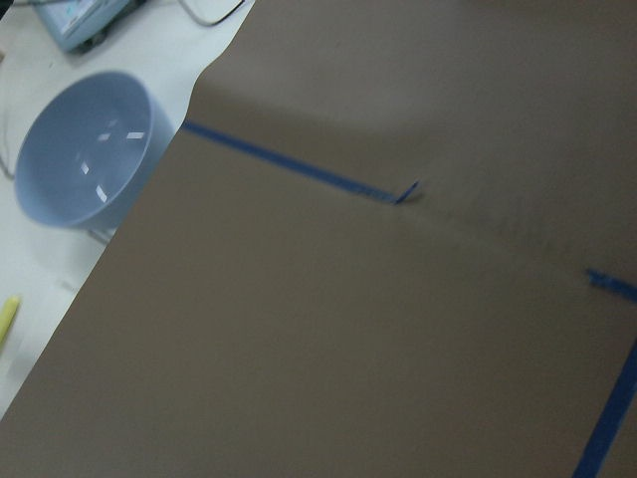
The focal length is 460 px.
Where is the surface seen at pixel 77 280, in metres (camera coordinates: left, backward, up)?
(0.274, -0.524, -0.044)

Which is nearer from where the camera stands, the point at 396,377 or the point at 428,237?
the point at 396,377

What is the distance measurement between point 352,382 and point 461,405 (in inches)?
2.69

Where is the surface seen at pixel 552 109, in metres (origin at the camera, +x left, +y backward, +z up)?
(-0.158, -0.312, 0.090)

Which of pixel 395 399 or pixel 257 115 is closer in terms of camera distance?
pixel 395 399

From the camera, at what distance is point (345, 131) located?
36.7cm

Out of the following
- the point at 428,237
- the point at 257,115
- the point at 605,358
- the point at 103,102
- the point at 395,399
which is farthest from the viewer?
the point at 103,102

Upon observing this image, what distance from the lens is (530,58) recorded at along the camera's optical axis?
1.080 feet

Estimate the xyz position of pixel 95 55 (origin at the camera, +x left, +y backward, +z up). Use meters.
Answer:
(0.316, -0.652, 0.263)

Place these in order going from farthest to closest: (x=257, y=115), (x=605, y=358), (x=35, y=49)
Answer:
(x=35, y=49)
(x=257, y=115)
(x=605, y=358)

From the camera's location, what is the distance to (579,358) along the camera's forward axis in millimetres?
261

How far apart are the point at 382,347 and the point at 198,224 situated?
18.8cm

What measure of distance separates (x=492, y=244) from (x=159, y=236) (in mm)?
270

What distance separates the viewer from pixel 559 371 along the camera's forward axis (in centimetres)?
26.2

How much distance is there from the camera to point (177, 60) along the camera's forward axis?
0.58 metres

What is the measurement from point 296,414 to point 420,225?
0.15m

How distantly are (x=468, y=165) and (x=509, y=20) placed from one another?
12.1 cm

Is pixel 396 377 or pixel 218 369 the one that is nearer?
pixel 396 377

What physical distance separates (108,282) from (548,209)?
354mm

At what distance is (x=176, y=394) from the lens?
348 millimetres

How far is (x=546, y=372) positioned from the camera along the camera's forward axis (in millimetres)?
264

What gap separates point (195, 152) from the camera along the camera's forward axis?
418mm

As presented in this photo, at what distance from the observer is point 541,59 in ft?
1.07
